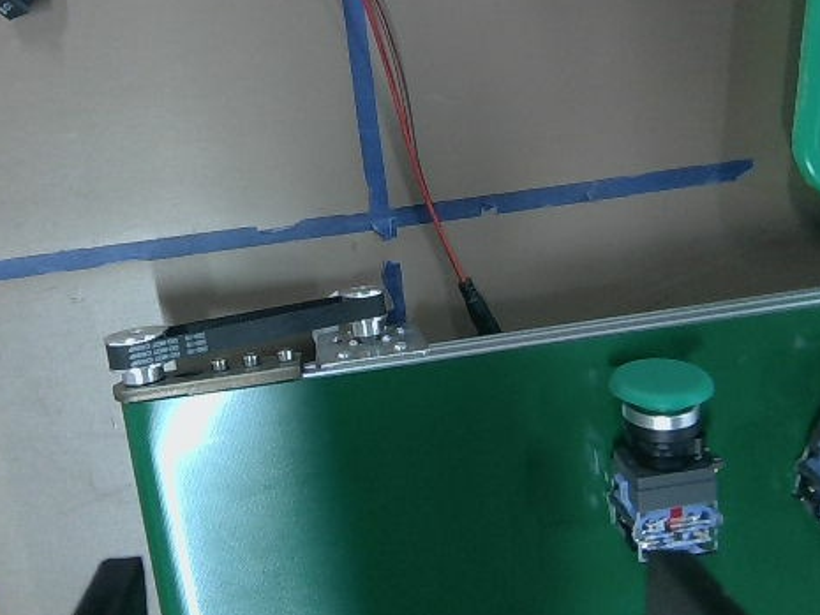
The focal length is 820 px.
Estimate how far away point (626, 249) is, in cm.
40.8
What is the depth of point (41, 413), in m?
0.418
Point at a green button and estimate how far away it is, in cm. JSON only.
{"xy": [656, 385], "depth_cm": 32.4}
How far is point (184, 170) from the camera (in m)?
0.400
